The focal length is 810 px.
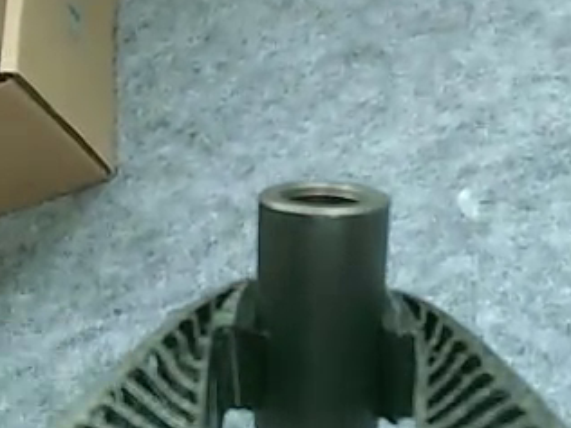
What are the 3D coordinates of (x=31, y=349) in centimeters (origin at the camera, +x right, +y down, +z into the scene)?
(-6.7, 3.5, 22.8)

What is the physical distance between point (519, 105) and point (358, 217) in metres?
0.118

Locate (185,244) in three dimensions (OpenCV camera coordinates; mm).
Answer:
(-27, 8, 226)

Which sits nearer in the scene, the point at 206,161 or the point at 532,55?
the point at 532,55

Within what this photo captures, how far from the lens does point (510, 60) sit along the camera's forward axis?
21.7 centimetres

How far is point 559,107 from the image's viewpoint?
20.5 cm

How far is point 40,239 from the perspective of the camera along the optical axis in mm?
246

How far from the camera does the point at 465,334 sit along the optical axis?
109mm

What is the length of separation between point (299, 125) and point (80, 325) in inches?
3.14

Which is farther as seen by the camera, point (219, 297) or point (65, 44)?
point (65, 44)

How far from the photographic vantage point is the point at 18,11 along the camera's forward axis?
219mm

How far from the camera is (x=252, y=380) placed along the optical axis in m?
0.116

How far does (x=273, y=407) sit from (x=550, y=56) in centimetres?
13.9

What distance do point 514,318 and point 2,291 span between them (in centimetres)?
14.3

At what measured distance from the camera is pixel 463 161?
0.680 feet

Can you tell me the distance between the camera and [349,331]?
0.112 m

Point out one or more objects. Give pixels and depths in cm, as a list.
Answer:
- sleeve (322, 260): 10.8 cm

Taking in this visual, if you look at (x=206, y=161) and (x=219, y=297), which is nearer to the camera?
(x=219, y=297)
